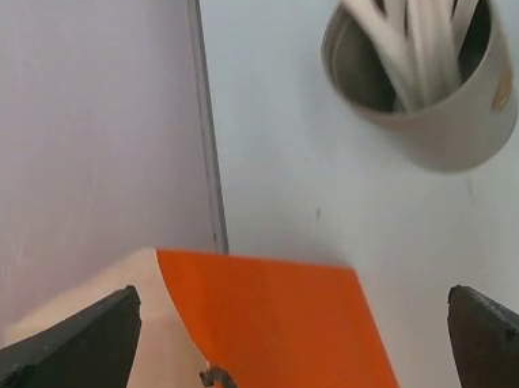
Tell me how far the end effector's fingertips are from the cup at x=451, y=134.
0.250 m

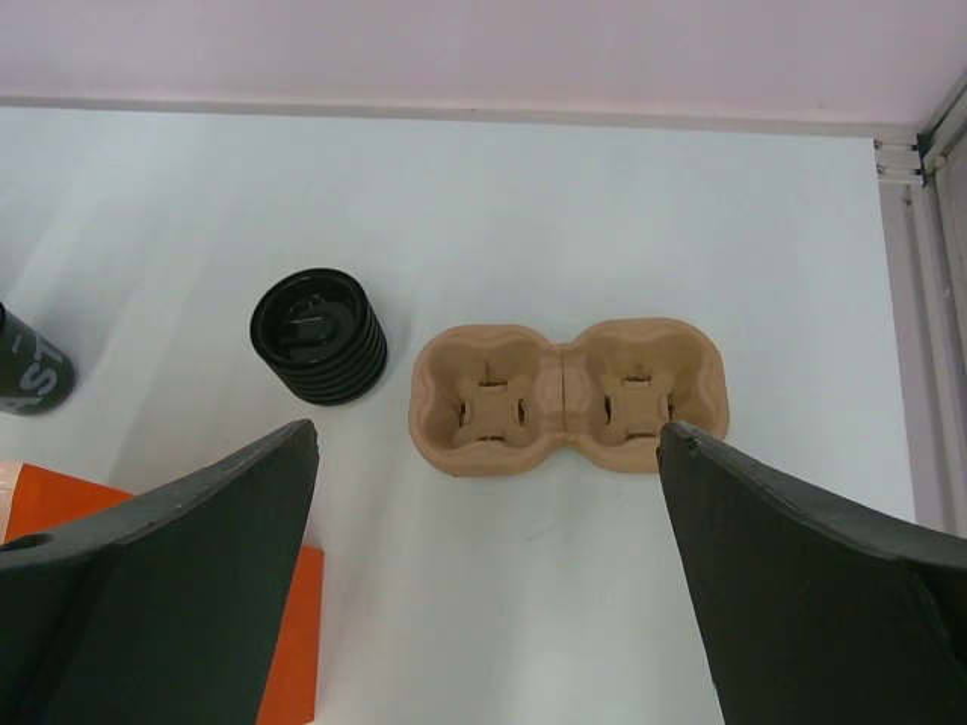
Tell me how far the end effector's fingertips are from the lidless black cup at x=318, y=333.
0.326 m

